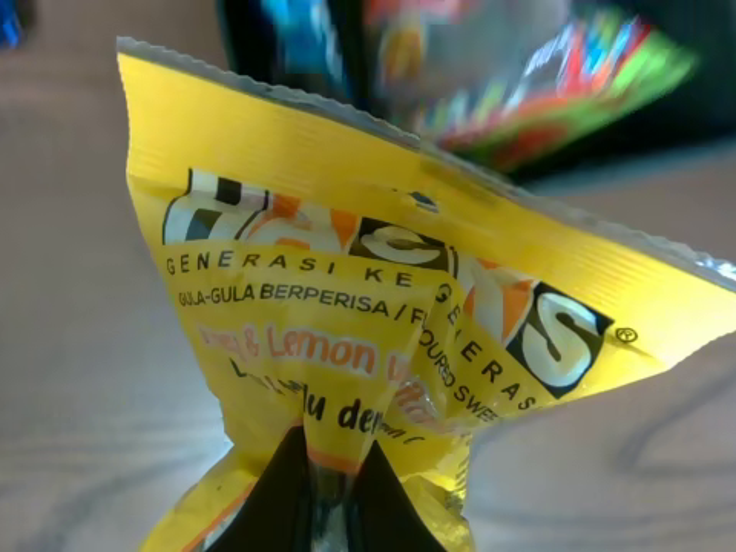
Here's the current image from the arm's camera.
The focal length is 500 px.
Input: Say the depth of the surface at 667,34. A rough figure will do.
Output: 9 inches
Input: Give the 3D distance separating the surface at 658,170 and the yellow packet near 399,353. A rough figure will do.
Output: 10 inches
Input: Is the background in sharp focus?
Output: No, the background is noticeably blurred.
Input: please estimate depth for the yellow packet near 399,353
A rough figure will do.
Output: 3 inches
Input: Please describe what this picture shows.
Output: A crumpled yellow sweets packet with printed lettering is held by a dark gripper above a greyish-brown surface, with a dark container of colourful, blurred items behind it.
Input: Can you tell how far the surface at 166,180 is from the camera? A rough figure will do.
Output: 4 inches
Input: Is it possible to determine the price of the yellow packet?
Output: No, the price of the packet cannot be determined from this photo.
